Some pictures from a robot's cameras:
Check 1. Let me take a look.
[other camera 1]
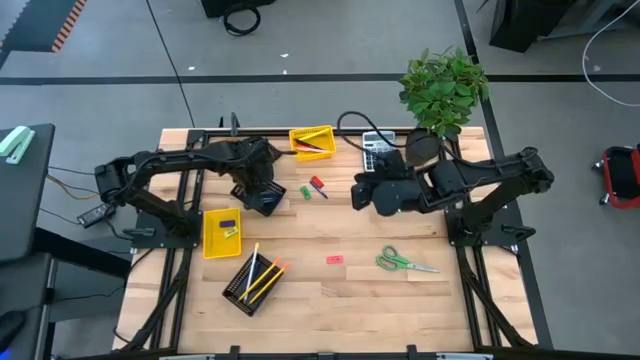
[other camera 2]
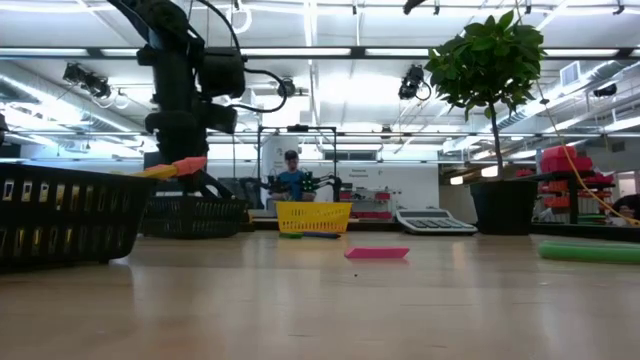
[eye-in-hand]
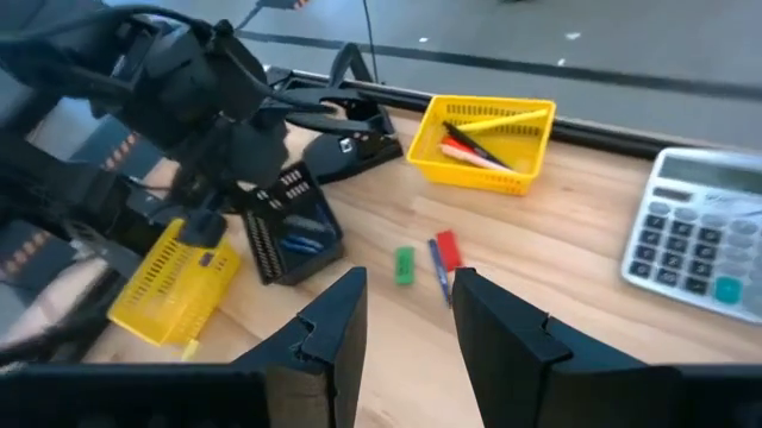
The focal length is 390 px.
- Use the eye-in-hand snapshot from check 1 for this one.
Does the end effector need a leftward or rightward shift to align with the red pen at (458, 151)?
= right
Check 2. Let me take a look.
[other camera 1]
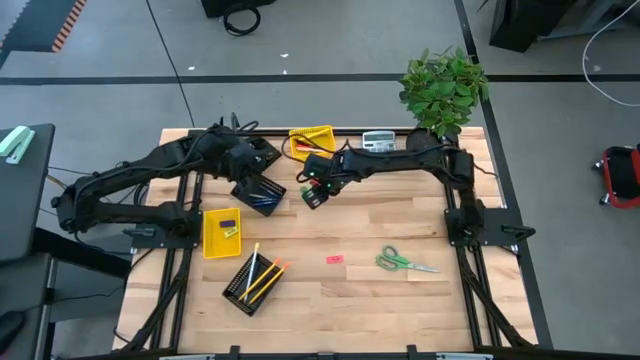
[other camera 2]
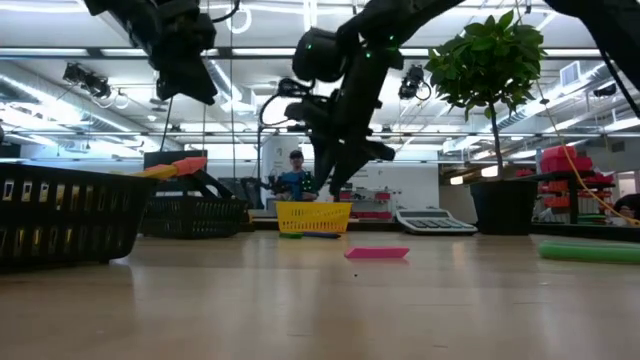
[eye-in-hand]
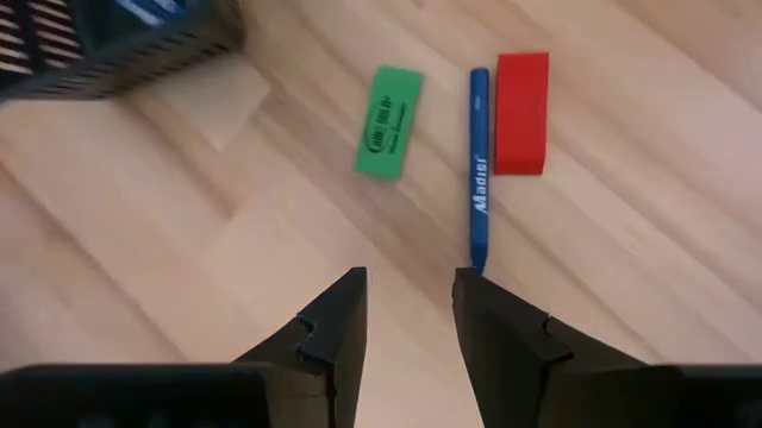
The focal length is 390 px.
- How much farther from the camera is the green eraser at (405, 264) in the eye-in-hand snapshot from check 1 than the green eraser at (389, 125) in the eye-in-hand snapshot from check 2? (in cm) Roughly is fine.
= 29
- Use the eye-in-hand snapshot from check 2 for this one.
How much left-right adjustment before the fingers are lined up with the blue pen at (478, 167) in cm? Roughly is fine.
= 3 to the right
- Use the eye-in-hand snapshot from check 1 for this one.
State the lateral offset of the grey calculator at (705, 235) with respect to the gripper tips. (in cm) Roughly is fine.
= 30 to the right
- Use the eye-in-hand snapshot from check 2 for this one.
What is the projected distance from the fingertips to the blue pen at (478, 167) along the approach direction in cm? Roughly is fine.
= 6
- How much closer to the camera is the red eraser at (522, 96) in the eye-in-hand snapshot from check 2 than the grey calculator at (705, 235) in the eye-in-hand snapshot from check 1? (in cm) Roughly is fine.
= 20
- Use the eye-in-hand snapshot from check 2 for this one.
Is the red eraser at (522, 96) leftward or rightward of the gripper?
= right
